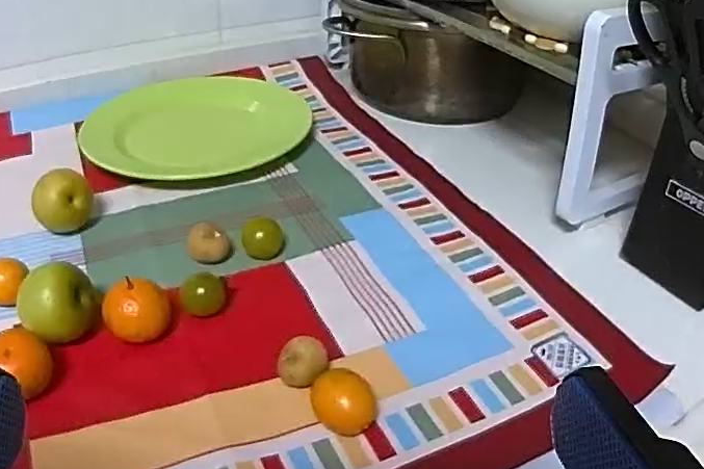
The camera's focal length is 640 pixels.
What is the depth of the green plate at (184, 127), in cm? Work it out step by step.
Physical size ≈ 22.0 cm
Edge pixels: (81, 128), (310, 128)
Size in the image = 310 − 81 = 229 px
Distance from the camera = focal length × physical size / size in the image = 640 × 22.0 / 229 = 61.5 cm
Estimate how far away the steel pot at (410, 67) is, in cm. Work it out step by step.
Physical size ≈ 17.7 cm
Edge pixels: (351, 44), (511, 107)
Size in the image = √((511 − 351)² + (107 − 44)²) = 172 px
Distance from the camera = focal length × physical size / size in the image = 640 × 17.7 / 172 = 65.9 cm
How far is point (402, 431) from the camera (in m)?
0.308
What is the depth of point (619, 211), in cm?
48.0
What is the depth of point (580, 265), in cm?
42.0
